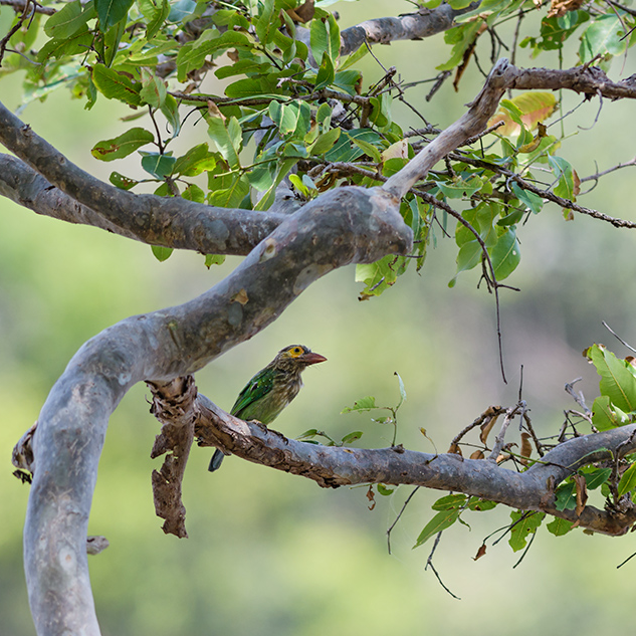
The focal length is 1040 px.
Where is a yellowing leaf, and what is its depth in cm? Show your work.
Position in the image: (527, 111)
Edges: (487, 125), (556, 97)
Size in the image = √((556 - 487)² + (125 - 97)²) = 74 px
Real size ≈ 11.5 cm
Distance = focal length · real size / size in the image = 1040 · 11.5 / 74 = 161.6 cm
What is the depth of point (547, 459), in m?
1.554
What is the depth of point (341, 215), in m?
1.006
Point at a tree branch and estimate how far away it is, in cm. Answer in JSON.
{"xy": [488, 471], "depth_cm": 146.2}
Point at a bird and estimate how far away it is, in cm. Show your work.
Position in the image: (271, 390)
Edges: (208, 470), (307, 348)
Size in the image = √((307 - 208)² + (470 - 348)²) = 157 px
Real size ≈ 27.7 cm
Distance = focal length · real size / size in the image = 1040 · 27.7 / 157 = 183.5 cm
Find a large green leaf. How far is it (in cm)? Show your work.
Position in the image: (615, 378)
Edges: (594, 345), (634, 409)
Size in the image = √((634 - 594)² + (409 - 345)²) = 75 px
Real size ≈ 11.4 cm
Distance = focal length · real size / size in the image = 1040 · 11.4 / 75 = 158.1 cm
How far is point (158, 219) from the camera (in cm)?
117.6
